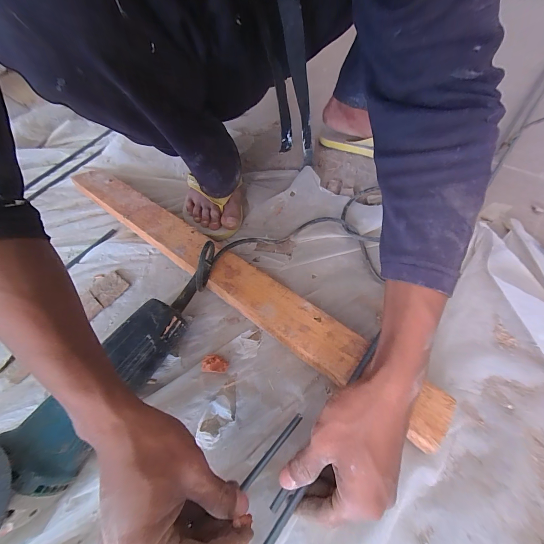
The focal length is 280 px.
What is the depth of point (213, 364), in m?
0.305
